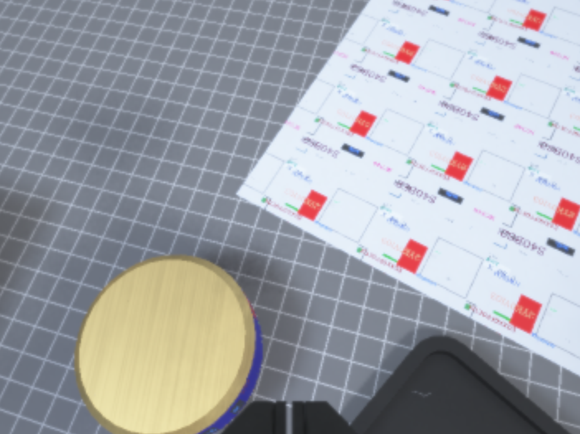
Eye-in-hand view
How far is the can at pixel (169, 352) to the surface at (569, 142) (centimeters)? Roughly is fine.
about 25 cm
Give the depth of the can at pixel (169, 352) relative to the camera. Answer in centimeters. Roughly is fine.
about 26 cm
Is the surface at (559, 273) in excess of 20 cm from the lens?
yes
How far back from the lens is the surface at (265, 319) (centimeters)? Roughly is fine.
about 30 cm
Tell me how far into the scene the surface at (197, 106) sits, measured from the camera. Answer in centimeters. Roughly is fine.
about 35 cm
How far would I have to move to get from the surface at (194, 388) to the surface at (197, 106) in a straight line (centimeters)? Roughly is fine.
about 18 cm
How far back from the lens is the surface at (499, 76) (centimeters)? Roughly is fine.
about 34 cm
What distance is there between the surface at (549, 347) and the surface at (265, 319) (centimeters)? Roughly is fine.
about 14 cm
